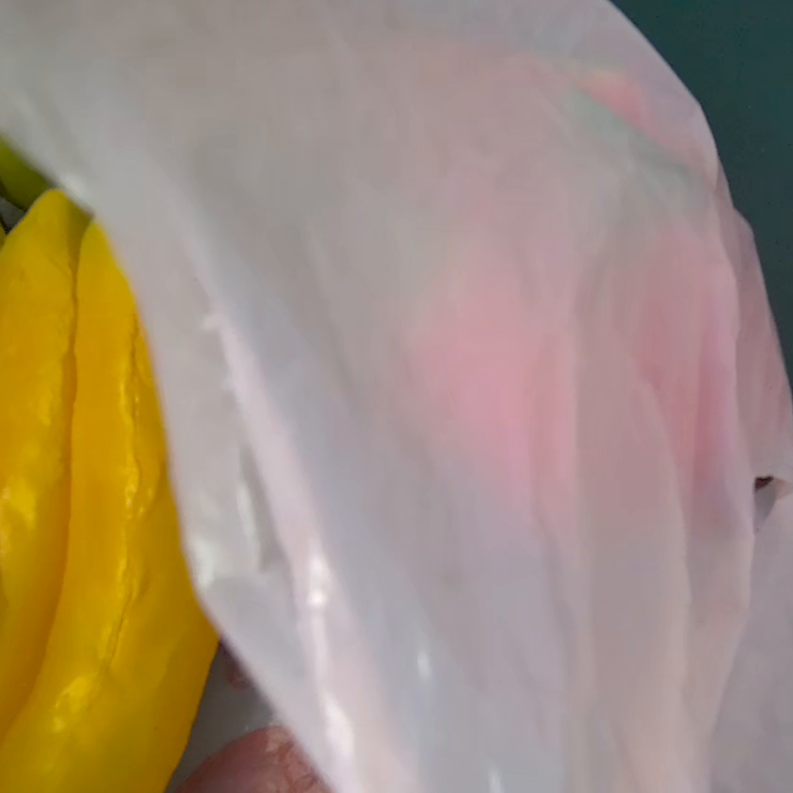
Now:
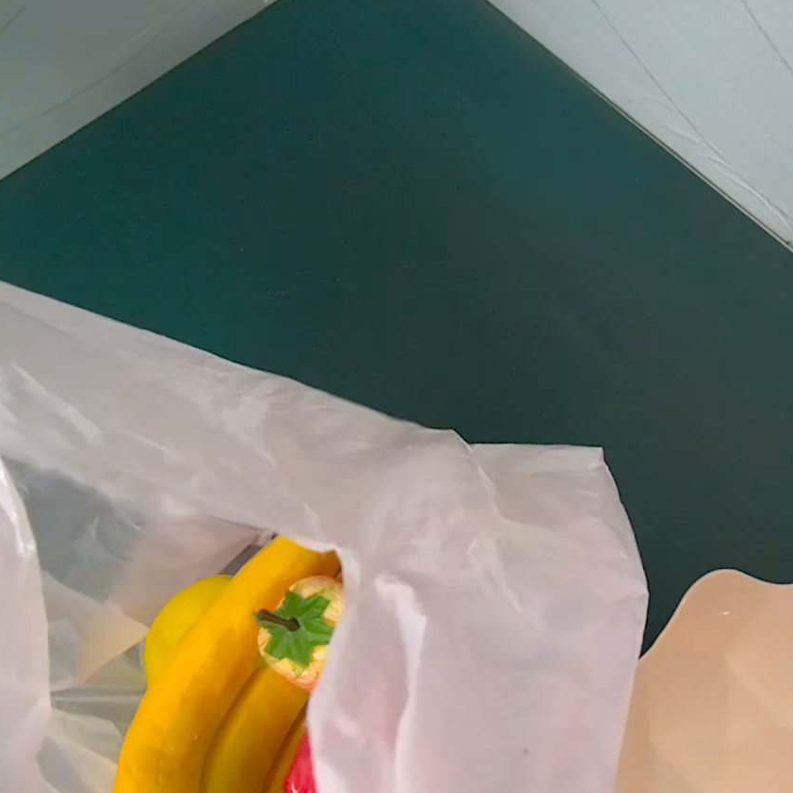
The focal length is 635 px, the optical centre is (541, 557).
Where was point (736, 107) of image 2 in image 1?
out of view
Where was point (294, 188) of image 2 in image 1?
out of view
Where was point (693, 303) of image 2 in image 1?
out of view
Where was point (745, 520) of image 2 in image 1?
out of view
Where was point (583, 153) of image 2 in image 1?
out of view
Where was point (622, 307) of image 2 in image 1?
out of view
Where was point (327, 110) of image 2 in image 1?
out of view
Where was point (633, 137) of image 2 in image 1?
out of view
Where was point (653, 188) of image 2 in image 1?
out of view
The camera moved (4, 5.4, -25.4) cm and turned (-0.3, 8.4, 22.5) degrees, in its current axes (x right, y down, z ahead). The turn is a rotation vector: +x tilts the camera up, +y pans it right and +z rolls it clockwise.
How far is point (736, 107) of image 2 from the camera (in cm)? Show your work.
Same point in image 1: out of view, so can't triangulate
Depth by eye ≈ 49.1 cm
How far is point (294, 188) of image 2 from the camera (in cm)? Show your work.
Same point in image 1: out of view, so can't triangulate
Depth by eye ≈ 54.5 cm
